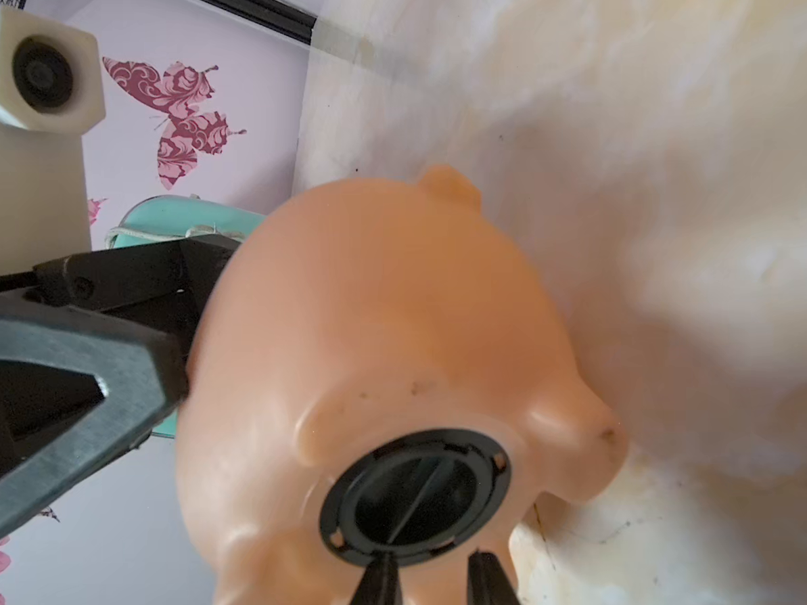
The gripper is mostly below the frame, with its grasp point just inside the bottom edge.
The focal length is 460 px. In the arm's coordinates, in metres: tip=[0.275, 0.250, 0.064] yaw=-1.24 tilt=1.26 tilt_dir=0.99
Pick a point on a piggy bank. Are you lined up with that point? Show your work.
Piggy bank: at (382, 356)
Spot straight below the gripper: (623, 574)
Gap right in the image ≈ 0.022 m (as if seen from straight overhead; perspective puts the point's pixel left of the landing spot)
Gap up in the image ≈ 0.037 m
Image right, in the arm's axes = (cos(yaw), sin(yaw)) = (cos(-1.24), sin(-1.24)) = (0.325, -0.946)
Image up, in the arm's axes = (-sin(yaw), cos(yaw)) = (0.946, 0.325)
Move = gap right * image right + gap up * image up = 0.022 * (0.325, -0.946) + 0.037 * (0.946, 0.325) = (0.042, -0.009) m
Goal = tip + move = (0.275, 0.250) + (0.042, -0.009) = (0.317, 0.241) m
Distance to move = sqrt(0.042^2 + (-0.009)^2) = 0.043 m
Lined up (within 0.02 m)? 0.043 >= 0.02, so no
